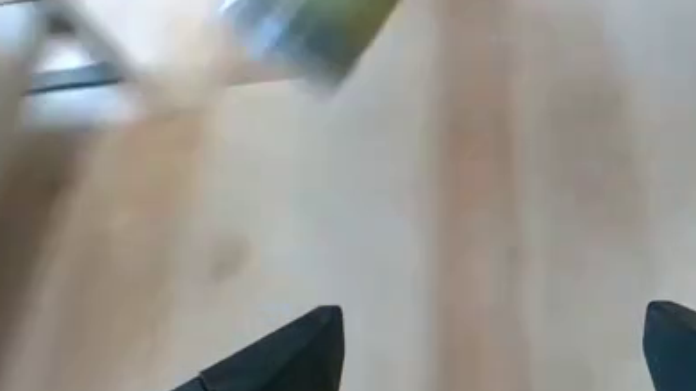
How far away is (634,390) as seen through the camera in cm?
15.6

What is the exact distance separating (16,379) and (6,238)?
6.6cm

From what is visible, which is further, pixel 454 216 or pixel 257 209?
pixel 257 209

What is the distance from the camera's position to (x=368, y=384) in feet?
0.602

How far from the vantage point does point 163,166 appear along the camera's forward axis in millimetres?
258

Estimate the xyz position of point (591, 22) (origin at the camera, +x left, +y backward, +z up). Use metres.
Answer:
(-0.098, -0.224, 0.070)

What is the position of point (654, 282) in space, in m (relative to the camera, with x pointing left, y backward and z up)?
(-0.096, -0.168, -0.027)

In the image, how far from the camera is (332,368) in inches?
3.86

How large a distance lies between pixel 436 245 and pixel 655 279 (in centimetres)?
7.3

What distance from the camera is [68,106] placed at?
0.296 meters

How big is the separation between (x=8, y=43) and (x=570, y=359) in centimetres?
25.0

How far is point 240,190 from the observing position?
0.239 metres

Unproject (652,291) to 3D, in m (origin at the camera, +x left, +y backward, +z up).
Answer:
(-0.095, -0.167, -0.030)

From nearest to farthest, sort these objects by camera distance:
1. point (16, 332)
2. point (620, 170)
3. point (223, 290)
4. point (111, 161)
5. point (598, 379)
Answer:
point (598, 379), point (620, 170), point (223, 290), point (16, 332), point (111, 161)

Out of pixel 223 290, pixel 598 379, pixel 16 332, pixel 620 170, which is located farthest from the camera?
pixel 16 332

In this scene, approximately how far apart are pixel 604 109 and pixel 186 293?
16.9 centimetres

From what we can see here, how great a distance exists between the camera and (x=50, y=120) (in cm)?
29.5

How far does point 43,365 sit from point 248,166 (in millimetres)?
105

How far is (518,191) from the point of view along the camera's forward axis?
0.199 meters

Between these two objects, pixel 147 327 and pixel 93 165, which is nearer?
pixel 147 327

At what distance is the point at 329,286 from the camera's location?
205 mm

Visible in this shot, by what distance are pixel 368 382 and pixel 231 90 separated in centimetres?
14.7

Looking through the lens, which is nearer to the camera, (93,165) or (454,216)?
(454,216)
